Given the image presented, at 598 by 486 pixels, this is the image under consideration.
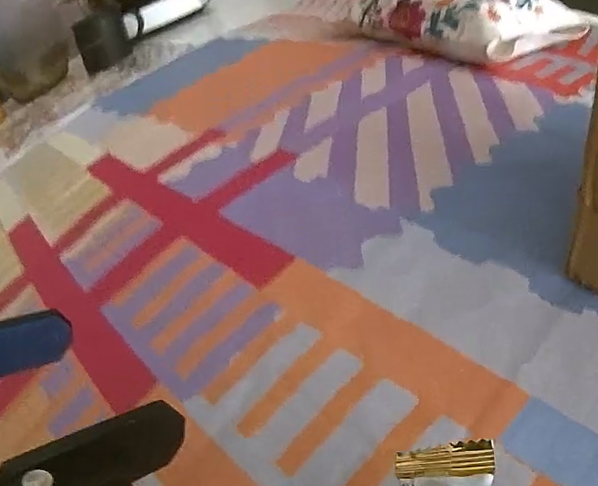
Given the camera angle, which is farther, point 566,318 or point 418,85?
point 418,85

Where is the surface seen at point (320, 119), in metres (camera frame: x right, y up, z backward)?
(0.012, 0.090, -0.359)

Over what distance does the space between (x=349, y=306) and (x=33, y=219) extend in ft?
1.008

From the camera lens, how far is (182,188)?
1.090 feet

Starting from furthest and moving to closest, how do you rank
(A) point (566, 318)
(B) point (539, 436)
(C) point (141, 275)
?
(C) point (141, 275)
(A) point (566, 318)
(B) point (539, 436)

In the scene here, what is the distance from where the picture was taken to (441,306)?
0.650 feet

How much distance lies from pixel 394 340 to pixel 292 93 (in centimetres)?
28.2

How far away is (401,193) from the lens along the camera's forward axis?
265 millimetres

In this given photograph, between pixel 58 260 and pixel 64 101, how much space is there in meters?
0.476

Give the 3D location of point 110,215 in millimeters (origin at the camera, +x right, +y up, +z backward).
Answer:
(-132, 25, -335)

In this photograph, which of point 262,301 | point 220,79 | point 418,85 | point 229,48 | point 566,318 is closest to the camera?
point 566,318

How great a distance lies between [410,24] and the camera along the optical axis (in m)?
0.418

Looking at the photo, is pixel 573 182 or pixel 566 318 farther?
pixel 573 182

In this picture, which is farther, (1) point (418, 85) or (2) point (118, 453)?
(1) point (418, 85)

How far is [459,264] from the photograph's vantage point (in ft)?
0.702

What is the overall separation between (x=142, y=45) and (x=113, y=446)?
0.822 meters

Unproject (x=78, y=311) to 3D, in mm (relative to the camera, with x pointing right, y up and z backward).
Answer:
(-127, -30, -266)

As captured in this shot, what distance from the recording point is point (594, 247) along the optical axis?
17.0cm

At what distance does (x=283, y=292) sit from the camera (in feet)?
0.750

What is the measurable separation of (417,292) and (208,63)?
450 mm

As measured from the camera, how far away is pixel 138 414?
4.47 inches

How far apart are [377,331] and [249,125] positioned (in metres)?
0.235

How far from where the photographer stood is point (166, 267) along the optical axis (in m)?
0.268
